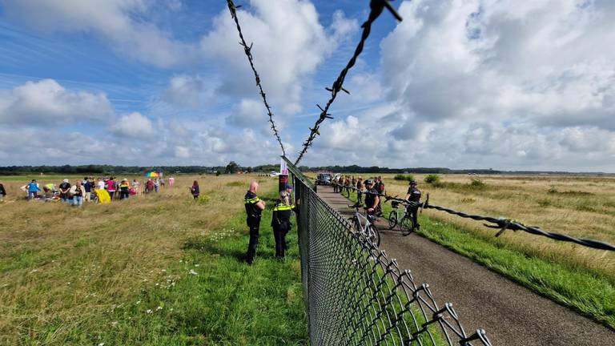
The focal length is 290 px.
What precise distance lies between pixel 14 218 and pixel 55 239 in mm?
5841

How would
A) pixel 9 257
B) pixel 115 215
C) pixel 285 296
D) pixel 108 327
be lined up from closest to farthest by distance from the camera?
pixel 108 327
pixel 285 296
pixel 9 257
pixel 115 215

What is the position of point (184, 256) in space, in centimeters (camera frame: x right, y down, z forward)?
(-328, 223, 766)

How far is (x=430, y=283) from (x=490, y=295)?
1129 millimetres

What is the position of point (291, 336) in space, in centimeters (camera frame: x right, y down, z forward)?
(-23, 243, 427)

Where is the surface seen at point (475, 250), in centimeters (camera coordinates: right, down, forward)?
(505, 232, 863)

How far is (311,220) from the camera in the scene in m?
3.79

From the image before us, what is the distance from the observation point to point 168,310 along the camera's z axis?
4797 mm

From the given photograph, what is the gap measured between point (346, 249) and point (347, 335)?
685 millimetres

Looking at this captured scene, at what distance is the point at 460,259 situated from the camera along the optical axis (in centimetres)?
809

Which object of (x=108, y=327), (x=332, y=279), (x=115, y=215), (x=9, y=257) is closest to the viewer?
(x=332, y=279)

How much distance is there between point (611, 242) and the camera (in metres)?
11.2

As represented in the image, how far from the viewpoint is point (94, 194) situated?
66.6 feet

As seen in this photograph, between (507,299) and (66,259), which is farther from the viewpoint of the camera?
(66,259)

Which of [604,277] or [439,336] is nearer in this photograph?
[439,336]

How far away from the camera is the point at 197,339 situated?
4.13 m

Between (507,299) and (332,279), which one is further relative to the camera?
(507,299)

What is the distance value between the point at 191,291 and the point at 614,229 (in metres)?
18.4

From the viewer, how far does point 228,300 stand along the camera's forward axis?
5.17 m

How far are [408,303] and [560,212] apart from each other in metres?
23.9

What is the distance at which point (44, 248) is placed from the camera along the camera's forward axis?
28.5 ft

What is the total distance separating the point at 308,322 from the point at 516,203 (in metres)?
24.7

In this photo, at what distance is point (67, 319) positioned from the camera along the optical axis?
442 cm
